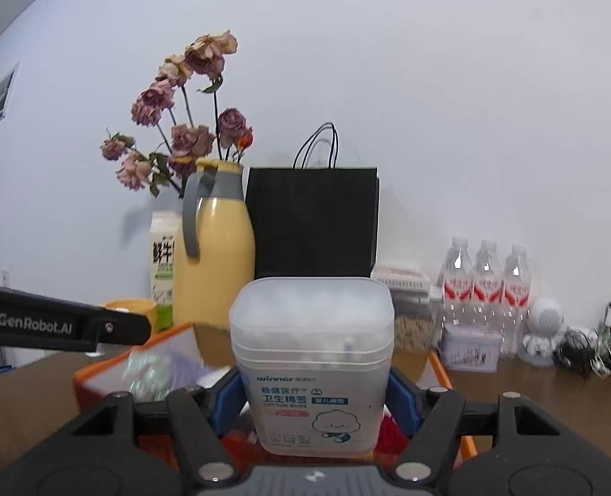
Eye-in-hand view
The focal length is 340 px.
Is the surface at (385, 233) farther from the camera than the surface at (348, 333)? (Y/N)
=> Y.
Is the cotton-bud box seen at (314, 361) farther from the camera than the surface at (305, 174)? (Y/N)
=> N.
Is the surface at (121, 320) farther from the camera than the surface at (67, 177)? (Y/N)
=> N.
Is the surface at (302, 376) farther from the camera than the surface at (205, 294)? (Y/N)
=> N.
Determine the distance from the surface at (121, 320) to the cotton-bud box seen at (314, 361). (in cm) Tell me briefly.
=> ~8 cm
Please compute the straight-line distance between the surface at (302, 376) and the surface at (348, 333). (in cm) Answer in a sentence.
=> They're about 2 cm apart.
